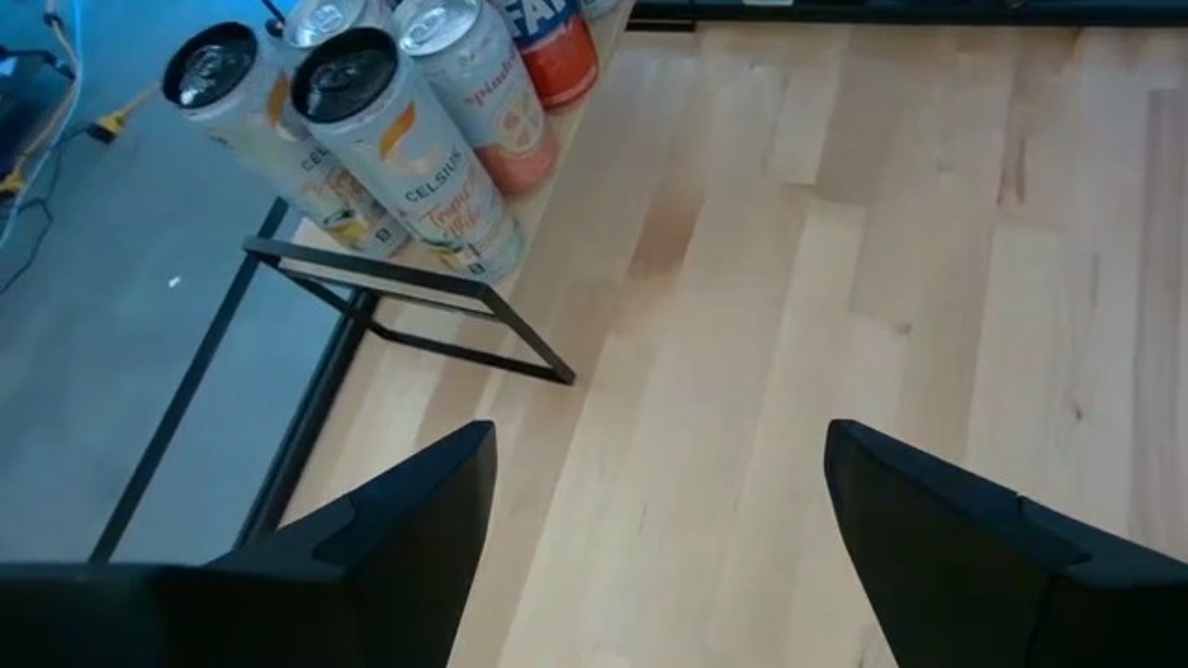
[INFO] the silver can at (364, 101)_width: 2.0 inches.
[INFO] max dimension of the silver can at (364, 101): 6.1 inches.
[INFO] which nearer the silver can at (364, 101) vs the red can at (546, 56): The silver can.
